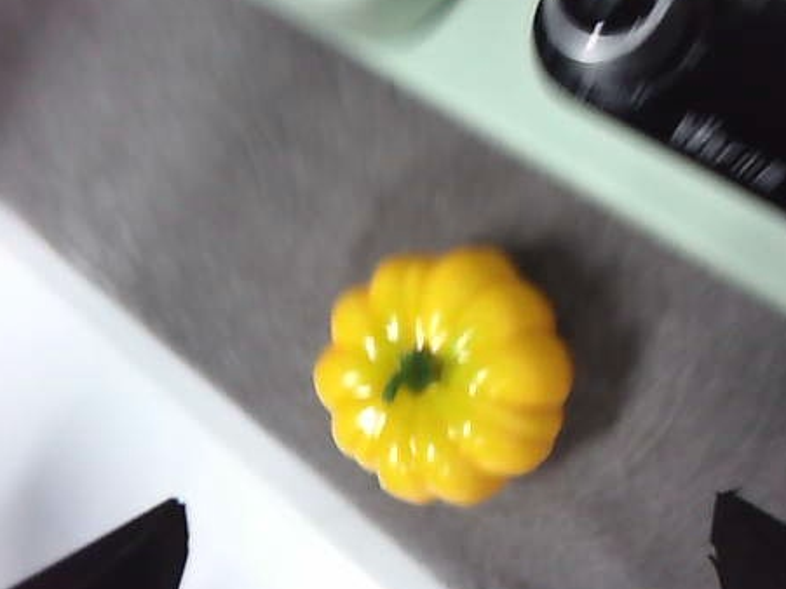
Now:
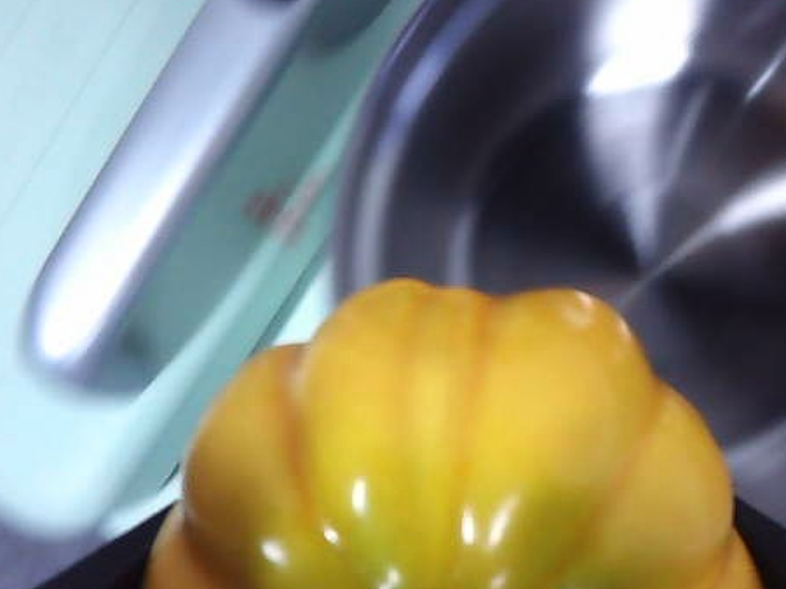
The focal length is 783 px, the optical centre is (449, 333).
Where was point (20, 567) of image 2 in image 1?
[294, 223]
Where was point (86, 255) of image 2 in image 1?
out of view
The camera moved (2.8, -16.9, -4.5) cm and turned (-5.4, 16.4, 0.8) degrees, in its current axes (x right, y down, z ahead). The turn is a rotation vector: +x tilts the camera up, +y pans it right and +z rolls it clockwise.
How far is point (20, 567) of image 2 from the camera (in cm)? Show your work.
Same point in image 1: (294, 223)
Lens distortion: small
With the camera's turn undone = (294, 223) rotated by (5.4, -16.4, -0.8) degrees = (31, 134)
Parallax in y = 134 - 567 = -433 px
Pixels from centre = 134 - 333 = -199 px
Depth = (focal length * move down - pixels from centre * move ahead) / parallax = (783 * (-16.9) - (-199) * (-4.5)) / (-433) = (-13232.7 - 895.5) / (-433) = -14128.2 / (-433) = 32.6 cm
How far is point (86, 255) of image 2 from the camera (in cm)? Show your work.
Same point in image 1: out of view, so can't triangulate
Depth by eye: about 18.7 cm
